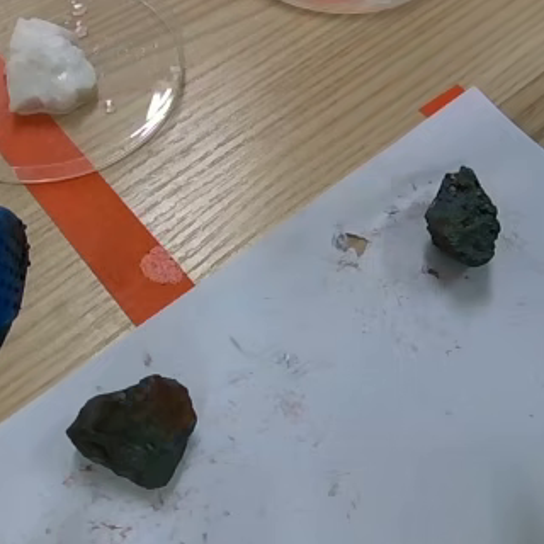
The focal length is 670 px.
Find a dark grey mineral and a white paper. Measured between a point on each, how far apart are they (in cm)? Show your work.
Dark grey mineral: pixel (463, 225), depth ~ 17.8 cm
White paper: pixel (410, 461), depth ~ 16.3 cm
Offset in the image plane ~ 6.1 cm
Depth offset = 17.8 - 16.3 = 1.5 cm
Distance = sqrt(offset in the image plane**2 + depth offset**2) = sqrt(6.1**2 + 1.5**2) = 6.3 cm
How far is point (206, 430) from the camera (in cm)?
16.5
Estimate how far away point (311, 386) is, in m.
0.17
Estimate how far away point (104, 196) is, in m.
0.20
